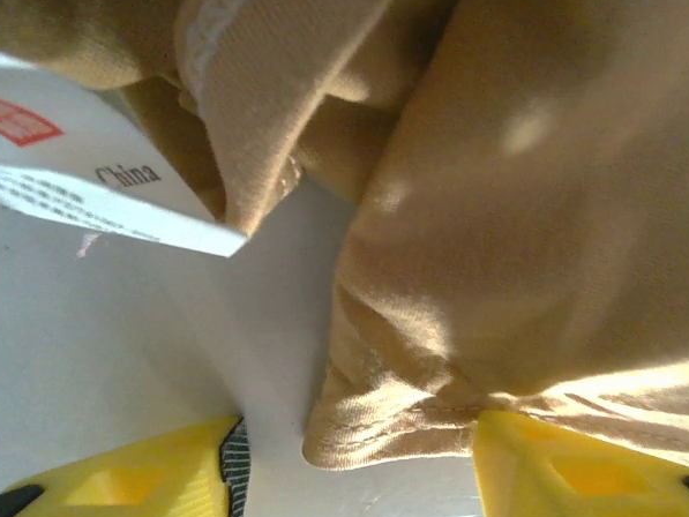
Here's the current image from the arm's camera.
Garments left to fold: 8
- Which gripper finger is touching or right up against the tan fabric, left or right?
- the right one
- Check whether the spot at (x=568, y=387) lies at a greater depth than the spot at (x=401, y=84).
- Yes.
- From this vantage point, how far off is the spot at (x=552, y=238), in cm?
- About 7.2 centimeters.
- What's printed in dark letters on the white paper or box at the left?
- the word "China"
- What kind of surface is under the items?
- They're on a plain, smooth grey surface.
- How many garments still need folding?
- There are 8 garments left to fold.
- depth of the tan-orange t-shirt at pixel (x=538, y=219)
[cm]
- About 7.1 centimeters.
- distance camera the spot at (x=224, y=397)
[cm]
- About 8.3 centimeters.
